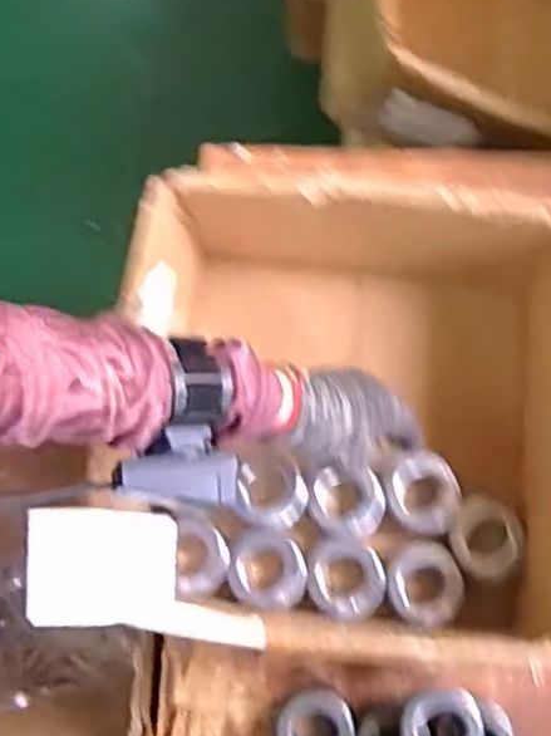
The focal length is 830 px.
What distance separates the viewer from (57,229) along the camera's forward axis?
1749 mm

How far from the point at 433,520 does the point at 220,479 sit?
254 mm

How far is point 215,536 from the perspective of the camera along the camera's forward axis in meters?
0.67

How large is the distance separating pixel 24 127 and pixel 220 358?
4.625 feet

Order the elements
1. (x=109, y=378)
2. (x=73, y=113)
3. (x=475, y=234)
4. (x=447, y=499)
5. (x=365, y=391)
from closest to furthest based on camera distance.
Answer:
(x=109, y=378), (x=365, y=391), (x=475, y=234), (x=447, y=499), (x=73, y=113)

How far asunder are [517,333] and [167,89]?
50.37 inches

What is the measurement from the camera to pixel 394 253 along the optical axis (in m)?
0.69

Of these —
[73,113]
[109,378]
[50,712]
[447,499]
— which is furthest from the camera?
[73,113]

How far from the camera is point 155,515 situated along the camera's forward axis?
1.807ft

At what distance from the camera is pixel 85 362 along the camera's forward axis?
0.42m

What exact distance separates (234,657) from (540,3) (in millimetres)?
837

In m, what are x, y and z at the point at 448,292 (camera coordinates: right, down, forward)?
(0.152, -0.067, 0.725)

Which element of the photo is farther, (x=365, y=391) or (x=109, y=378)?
(x=365, y=391)

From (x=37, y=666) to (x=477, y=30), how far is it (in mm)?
911

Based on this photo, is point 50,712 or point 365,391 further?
point 50,712

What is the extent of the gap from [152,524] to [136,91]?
142.8 centimetres

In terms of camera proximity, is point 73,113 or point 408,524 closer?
point 408,524

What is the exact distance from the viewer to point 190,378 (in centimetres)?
46.3

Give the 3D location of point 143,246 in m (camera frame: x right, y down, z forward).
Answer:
(-0.094, -0.086, 0.597)

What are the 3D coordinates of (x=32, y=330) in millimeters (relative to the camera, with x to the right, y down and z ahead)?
(-119, -18, 412)

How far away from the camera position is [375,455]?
0.69m

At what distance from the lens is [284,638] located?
544 millimetres

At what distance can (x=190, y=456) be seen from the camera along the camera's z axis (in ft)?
1.56
